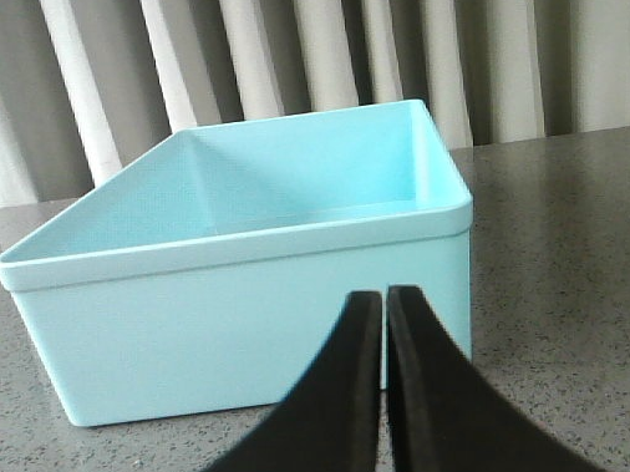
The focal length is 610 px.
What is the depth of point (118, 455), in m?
0.308
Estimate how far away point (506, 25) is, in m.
0.743
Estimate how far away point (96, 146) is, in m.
0.769
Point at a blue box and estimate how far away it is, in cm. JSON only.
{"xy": [247, 263], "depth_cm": 29.4}
